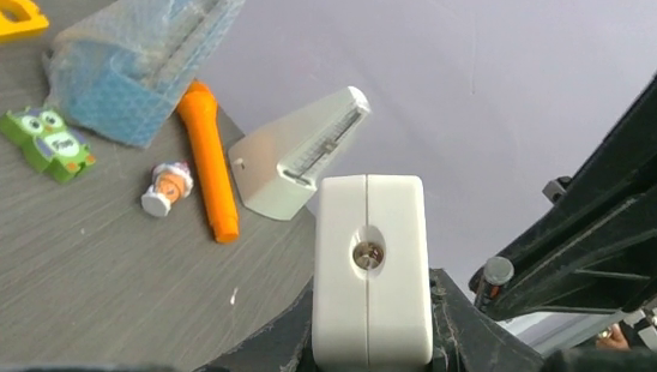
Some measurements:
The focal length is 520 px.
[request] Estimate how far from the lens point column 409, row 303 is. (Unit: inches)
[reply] 3.3 inches
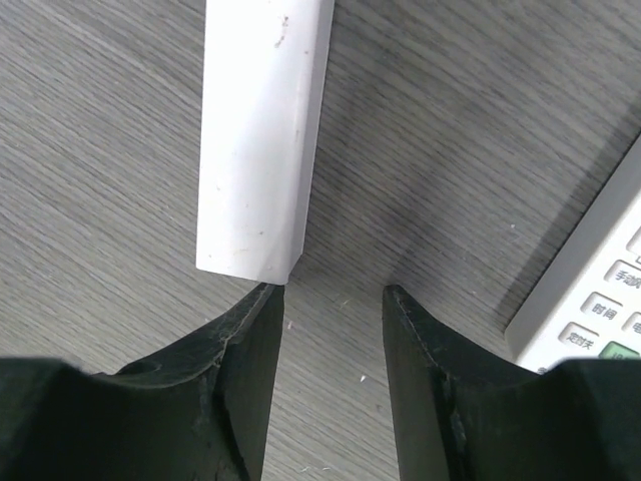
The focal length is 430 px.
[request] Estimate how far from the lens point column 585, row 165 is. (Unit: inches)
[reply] 5.0 inches
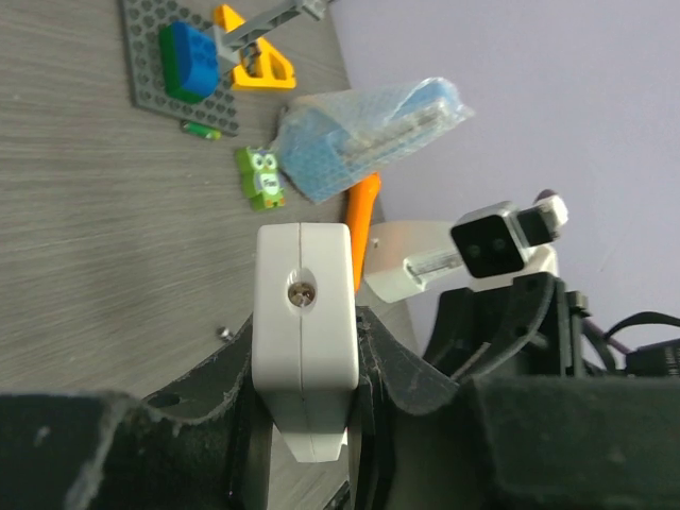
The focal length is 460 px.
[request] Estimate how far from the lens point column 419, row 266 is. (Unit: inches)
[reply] 27.3 inches
